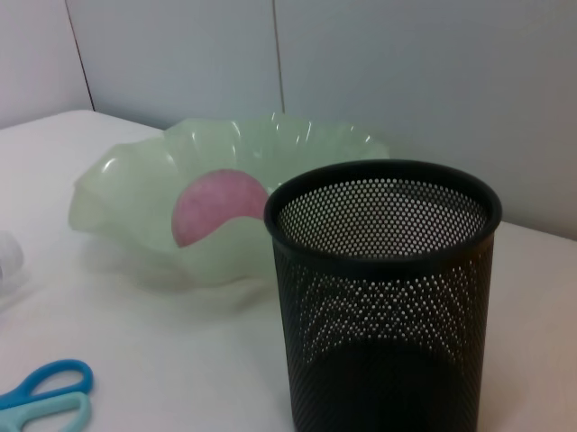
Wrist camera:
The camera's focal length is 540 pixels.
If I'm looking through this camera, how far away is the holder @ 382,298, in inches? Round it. around 7 inches
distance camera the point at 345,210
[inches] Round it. around 9 inches
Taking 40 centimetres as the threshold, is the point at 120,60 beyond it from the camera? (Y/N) Y
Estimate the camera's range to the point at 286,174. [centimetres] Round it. around 46 centimetres
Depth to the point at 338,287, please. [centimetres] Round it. around 17 centimetres
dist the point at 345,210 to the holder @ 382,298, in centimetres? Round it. around 7 centimetres
